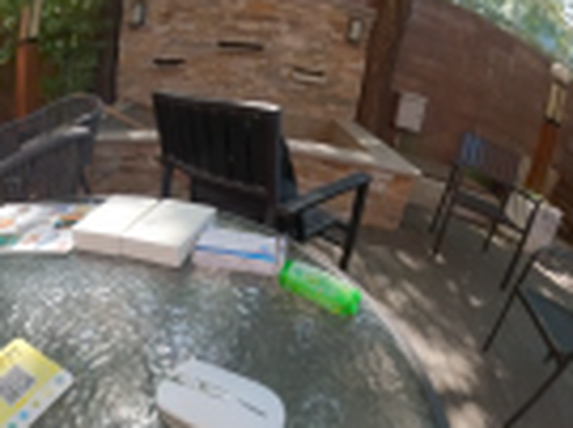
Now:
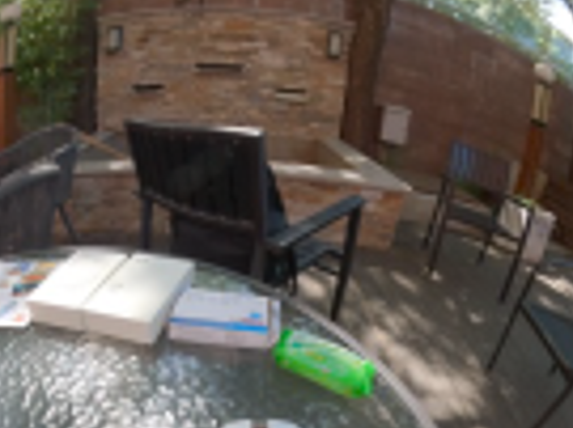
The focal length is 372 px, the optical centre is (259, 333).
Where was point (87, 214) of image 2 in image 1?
[104, 179]
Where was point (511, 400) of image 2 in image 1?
[504, 382]
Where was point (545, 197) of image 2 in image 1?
[555, 194]
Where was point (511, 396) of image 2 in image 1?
[505, 379]
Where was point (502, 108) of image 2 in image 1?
[518, 104]
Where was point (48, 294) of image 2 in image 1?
[92, 225]
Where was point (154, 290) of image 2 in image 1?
[182, 226]
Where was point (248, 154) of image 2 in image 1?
[266, 127]
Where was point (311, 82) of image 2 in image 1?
[330, 65]
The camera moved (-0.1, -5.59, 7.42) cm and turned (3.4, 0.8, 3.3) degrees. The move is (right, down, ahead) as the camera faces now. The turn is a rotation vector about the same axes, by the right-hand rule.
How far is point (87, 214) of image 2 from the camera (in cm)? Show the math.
Same point in image 1: (104, 179)
Lens distortion: too large to triangulate
Estimated depth ≈ 209.1 cm
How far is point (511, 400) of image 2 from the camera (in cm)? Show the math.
Same point in image 1: (504, 382)
Lens distortion: too large to triangulate
Estimated depth ≈ 134.1 cm
